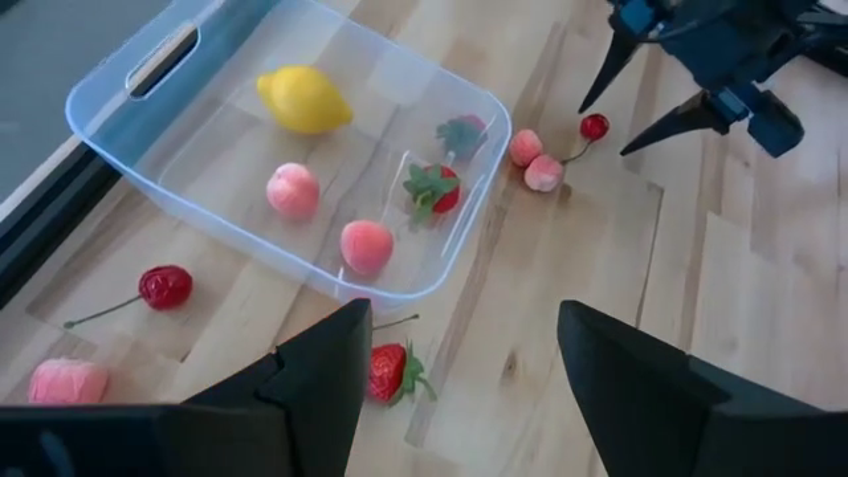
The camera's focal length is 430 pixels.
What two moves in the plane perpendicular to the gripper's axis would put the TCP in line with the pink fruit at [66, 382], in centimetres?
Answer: left 18.0 cm; down 7.4 cm
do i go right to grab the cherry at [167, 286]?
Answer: no
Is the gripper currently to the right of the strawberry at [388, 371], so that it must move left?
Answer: yes
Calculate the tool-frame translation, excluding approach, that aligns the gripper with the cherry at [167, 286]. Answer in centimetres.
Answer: left 15.1 cm; down 4.5 cm
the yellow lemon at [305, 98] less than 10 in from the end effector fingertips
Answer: yes
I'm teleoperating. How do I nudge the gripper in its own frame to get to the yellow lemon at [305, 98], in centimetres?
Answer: left 8.9 cm; up 4.9 cm; forward 19.1 cm
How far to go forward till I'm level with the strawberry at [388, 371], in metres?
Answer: approx. 0.097 m
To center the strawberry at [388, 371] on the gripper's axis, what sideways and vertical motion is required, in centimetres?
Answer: left 3.1 cm; down 8.8 cm
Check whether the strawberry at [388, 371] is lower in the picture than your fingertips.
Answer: yes
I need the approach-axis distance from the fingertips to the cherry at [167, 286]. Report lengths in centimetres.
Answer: approx. 11.1 cm
